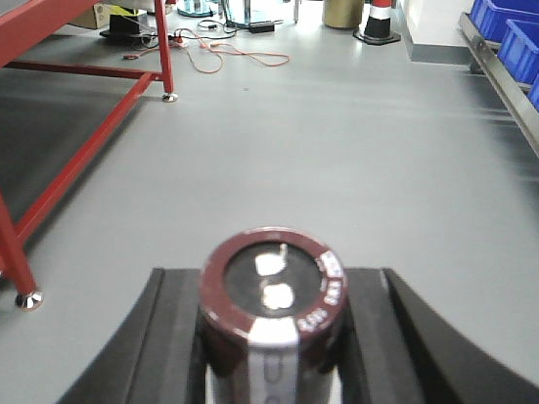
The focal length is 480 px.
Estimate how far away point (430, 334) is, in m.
0.09
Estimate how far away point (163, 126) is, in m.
2.27
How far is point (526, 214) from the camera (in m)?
1.84
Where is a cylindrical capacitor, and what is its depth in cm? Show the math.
Location: (273, 283)
Edges: (204, 324), (340, 324)
Apparent size = 340 - 204 = 136 px
Real size ≈ 2.7 cm
Depth = focal length * real size / apparent size = 480 * 2.7 / 136 = 9.5 cm
